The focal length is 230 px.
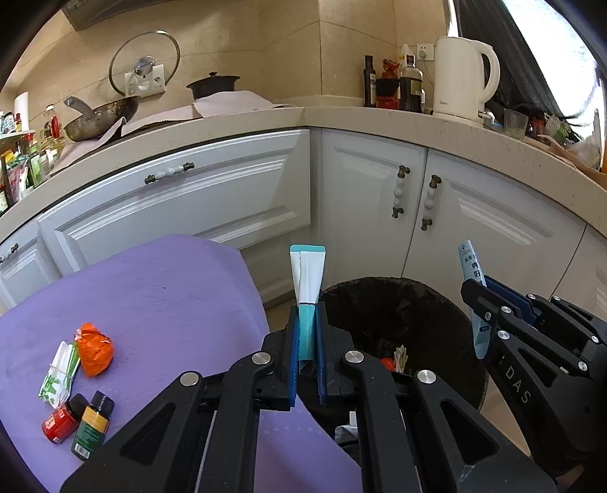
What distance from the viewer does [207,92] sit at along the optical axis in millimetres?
612

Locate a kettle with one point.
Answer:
(461,76)

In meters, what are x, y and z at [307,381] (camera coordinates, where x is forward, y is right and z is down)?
(0.270, 0.001, 0.164)

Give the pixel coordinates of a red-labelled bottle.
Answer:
[63,418]

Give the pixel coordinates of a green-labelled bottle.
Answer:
(92, 425)

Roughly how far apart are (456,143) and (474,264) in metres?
0.281

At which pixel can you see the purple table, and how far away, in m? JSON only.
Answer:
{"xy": [152, 295], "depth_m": 0.220}

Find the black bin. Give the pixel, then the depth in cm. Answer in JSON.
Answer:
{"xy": [401, 314], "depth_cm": 35.0}

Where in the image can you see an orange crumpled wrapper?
(94, 348)

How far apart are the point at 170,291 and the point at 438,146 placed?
1.517 ft

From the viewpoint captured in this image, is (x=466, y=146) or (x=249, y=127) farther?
(x=249, y=127)

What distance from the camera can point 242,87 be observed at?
902 mm

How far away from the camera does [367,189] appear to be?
55.1cm

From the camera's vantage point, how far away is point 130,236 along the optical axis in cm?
44.1

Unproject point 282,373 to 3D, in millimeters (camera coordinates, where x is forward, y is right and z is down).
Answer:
(70, -8, 40)

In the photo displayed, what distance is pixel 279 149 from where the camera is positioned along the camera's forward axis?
577 millimetres

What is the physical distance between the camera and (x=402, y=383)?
0.065 m

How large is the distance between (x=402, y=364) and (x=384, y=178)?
394 mm

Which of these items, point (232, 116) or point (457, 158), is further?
point (232, 116)

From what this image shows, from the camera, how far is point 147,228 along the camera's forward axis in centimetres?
46.1

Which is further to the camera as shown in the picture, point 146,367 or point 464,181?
point 464,181

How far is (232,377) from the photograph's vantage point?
62mm

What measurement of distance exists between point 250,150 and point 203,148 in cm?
12.1
